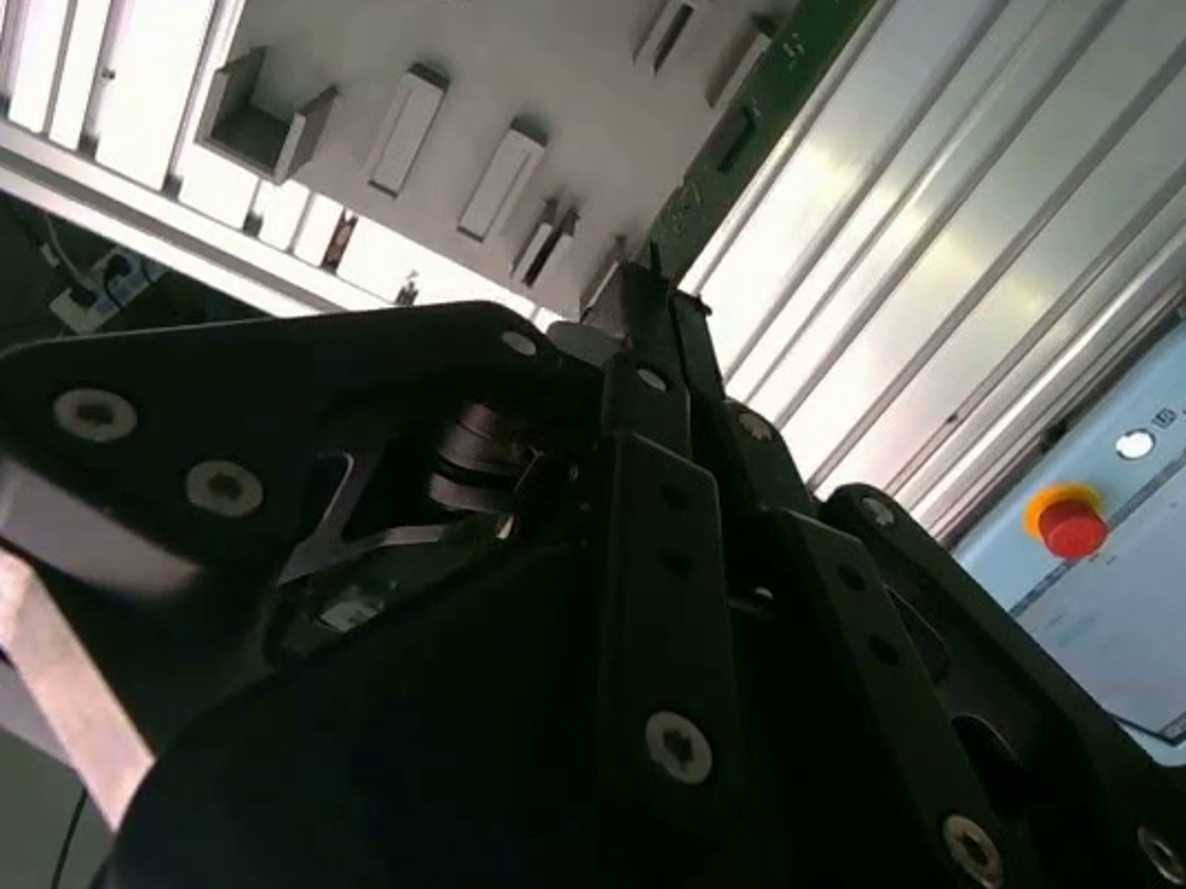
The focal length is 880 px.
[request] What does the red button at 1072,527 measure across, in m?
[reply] about 0.027 m
